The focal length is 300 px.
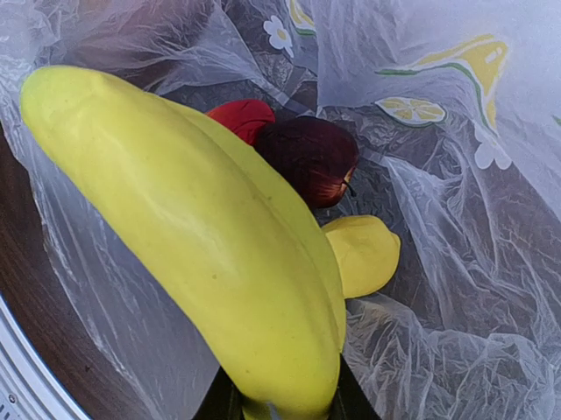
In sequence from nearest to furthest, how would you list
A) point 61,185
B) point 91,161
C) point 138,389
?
1. point 91,161
2. point 138,389
3. point 61,185

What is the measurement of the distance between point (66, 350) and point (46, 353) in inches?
1.15

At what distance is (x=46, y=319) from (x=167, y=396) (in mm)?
143

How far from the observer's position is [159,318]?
0.754 ft

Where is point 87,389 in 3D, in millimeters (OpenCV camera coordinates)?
(-187, 172, 201)

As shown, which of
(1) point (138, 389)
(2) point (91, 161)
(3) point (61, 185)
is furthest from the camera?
(3) point (61, 185)

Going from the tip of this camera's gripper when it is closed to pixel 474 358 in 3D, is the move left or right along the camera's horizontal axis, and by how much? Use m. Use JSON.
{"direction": "right", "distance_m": 0.197}

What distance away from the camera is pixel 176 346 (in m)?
0.225

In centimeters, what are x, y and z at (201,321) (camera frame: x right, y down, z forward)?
(-1.8, 2.5, 6.1)

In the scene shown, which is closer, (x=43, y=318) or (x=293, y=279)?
(x=293, y=279)

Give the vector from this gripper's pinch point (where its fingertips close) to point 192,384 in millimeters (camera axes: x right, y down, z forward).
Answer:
(-81, 98, 125)

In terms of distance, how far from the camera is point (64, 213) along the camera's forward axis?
243mm

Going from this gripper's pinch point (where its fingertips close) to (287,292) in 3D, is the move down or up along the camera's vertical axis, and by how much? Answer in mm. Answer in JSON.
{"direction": "up", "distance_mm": 36}

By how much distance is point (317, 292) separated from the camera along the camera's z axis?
68 millimetres

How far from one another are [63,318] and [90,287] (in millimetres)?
48

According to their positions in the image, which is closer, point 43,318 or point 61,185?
point 43,318

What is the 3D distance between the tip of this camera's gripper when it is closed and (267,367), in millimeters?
38

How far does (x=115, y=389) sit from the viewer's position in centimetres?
20.6

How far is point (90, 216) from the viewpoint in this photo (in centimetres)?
24.6

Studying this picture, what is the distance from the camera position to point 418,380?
23.1 cm

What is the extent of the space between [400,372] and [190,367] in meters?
0.188

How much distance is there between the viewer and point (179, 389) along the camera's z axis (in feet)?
0.703

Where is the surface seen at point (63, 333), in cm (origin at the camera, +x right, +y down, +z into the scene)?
(-21.2, 12.1, 21.3)

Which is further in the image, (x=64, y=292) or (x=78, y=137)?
(x=64, y=292)

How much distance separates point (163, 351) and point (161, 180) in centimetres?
22.5

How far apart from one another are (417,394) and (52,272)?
1.230 feet

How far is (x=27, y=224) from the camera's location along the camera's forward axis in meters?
0.234
